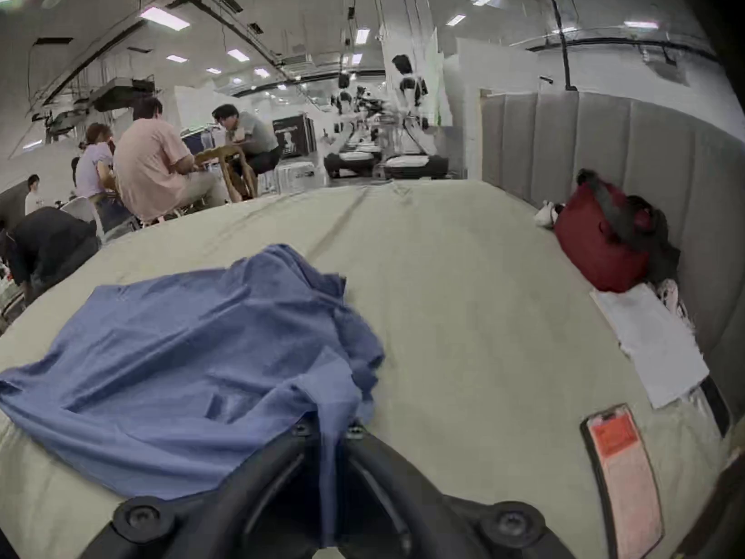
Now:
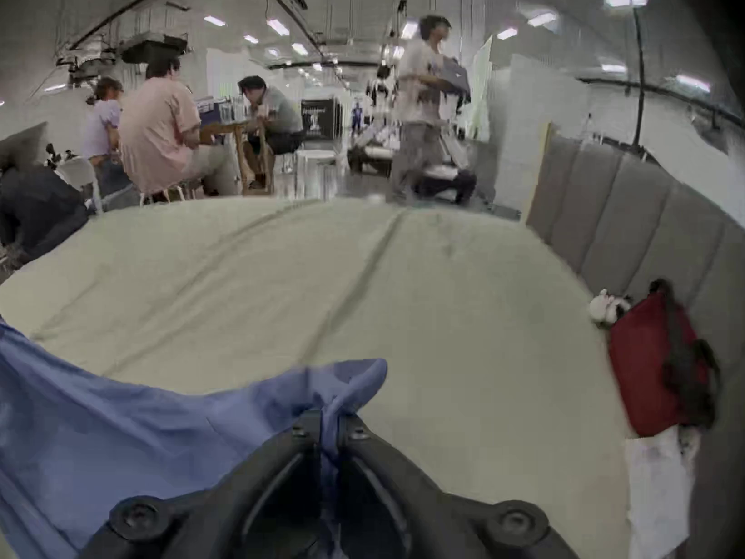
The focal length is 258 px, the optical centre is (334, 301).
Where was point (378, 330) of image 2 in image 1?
[353, 249]
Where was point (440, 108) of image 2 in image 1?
[400, 103]
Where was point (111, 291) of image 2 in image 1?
[143, 275]
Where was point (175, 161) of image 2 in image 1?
[169, 188]
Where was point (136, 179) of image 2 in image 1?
[136, 210]
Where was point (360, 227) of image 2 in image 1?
[335, 202]
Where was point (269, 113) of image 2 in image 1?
[245, 136]
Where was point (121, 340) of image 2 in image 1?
[160, 294]
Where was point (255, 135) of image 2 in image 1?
[235, 158]
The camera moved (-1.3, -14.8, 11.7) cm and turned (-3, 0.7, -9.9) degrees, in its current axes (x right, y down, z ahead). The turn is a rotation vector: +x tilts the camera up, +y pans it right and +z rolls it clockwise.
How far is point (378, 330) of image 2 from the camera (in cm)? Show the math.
Same point in image 1: (353, 249)
Lens distortion: small
With the camera's turn undone = (353, 249) rotated by (3, -0.7, 9.9) degrees = (360, 239)
Disparity in y = 239 − 330 = -91 px
Pixels from centre = 239 − 301 = -62 px
Depth = (focal length × move down − pixels from centre × move ahead) / disparity = (258 × (-14.8) − (-62) × 11.7) / (-91) = (-3818.4 − (-725.4)) / (-91) = -3093 / (-91) = 34.0 cm
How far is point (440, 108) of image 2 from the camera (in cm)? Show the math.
Same point in image 1: (400, 103)
Lens distortion: too large to triangulate
Estimated depth ≈ 187.4 cm
